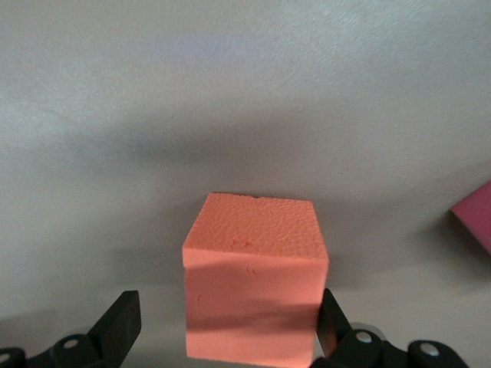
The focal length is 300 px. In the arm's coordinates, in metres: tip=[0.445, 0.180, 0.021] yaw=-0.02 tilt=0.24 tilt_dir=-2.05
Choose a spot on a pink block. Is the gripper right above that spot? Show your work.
Pink block: at (472, 211)
Spot straight below the gripper: (227, 293)
Gap right in the picture ≈ 0.127 m
Gap up in the picture ≈ 0.047 m
Picture right, in the arm's axes = (cos(yaw), sin(yaw)) = (cos(-0.02), sin(-0.02)) = (1.000, -0.020)
Picture up, in the arm's axes = (-sin(yaw), cos(yaw)) = (0.020, 1.000)
Move = gap right * picture right + gap up * picture up = 0.127 * (1.000, -0.020) + 0.047 * (0.020, 1.000) = (0.128, 0.044) m
Target = tip + move = (0.445, 0.180) + (0.128, 0.044) = (0.573, 0.224) m
Distance to move = sqrt(0.128^2 + 0.044^2) = 0.135 m
Lined up (within 0.02 m)? 0.135 >= 0.02, so no
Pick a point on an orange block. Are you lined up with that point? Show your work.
Orange block: at (255, 254)
Spot straight below the gripper: (227, 293)
Gap right in the picture ≈ 0.017 m
Gap up in the picture ≈ 0.045 m
Picture right, in the arm's axes = (cos(yaw), sin(yaw)) = (cos(-0.02), sin(-0.02)) = (1.000, -0.020)
Picture up, in the arm's axes = (-sin(yaw), cos(yaw)) = (0.020, 1.000)
Move = gap right * picture right + gap up * picture up = 0.017 * (1.000, -0.020) + 0.045 * (0.020, 1.000) = (0.018, 0.045) m
Target = tip + move = (0.445, 0.180) + (0.018, 0.045) = (0.463, 0.225) m
Distance to move = sqrt(0.018^2 + 0.045^2) = 0.048 m
Lined up (within 0.02 m)? 0.048 >= 0.02, so no
